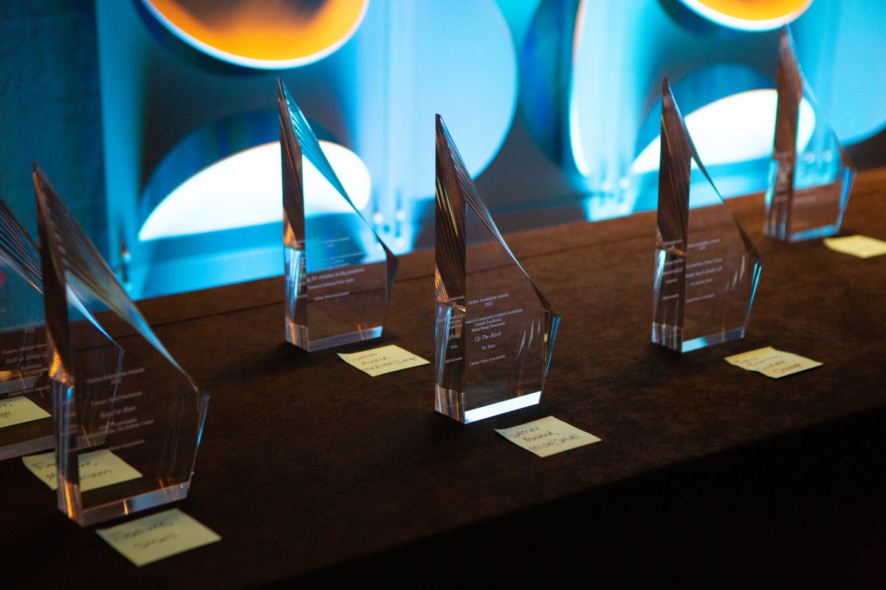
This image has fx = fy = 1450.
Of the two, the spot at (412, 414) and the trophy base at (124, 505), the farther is the spot at (412, 414).
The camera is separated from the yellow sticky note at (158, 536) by 966mm.
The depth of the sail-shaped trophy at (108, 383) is 985mm.
